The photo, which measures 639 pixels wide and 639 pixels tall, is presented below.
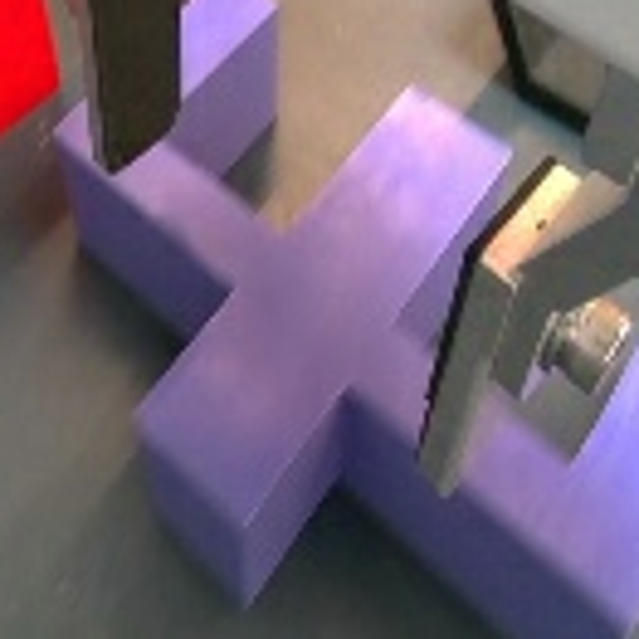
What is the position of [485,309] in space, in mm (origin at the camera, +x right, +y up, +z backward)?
(23, 1, -110)

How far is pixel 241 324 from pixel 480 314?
0.221ft

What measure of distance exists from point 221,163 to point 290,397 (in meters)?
0.087

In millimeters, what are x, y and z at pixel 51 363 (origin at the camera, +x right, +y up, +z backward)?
(-70, -8, -194)

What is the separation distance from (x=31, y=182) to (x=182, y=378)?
3.83 inches

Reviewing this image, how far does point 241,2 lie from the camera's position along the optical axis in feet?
0.724

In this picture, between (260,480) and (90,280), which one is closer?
(260,480)

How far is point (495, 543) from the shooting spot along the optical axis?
0.154 meters

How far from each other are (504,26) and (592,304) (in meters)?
0.139

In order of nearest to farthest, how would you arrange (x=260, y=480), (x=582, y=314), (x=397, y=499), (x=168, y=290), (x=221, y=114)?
(x=582, y=314) < (x=260, y=480) < (x=397, y=499) < (x=168, y=290) < (x=221, y=114)

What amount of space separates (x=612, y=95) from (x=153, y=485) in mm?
111

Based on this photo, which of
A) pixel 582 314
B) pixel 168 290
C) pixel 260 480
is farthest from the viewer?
pixel 168 290

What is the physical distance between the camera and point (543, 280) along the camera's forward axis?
0.104 meters

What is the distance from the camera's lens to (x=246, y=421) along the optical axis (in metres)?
0.154

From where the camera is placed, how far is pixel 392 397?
15.9 centimetres

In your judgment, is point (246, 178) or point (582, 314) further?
point (246, 178)

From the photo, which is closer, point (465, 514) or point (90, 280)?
point (465, 514)

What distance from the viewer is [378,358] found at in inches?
6.45

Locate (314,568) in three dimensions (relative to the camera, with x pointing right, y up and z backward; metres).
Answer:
(-0.001, -0.043, -0.172)

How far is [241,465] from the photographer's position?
14.9cm

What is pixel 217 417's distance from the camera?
6.05 inches

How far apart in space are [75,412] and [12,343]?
1.00 inches

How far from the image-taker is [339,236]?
180mm
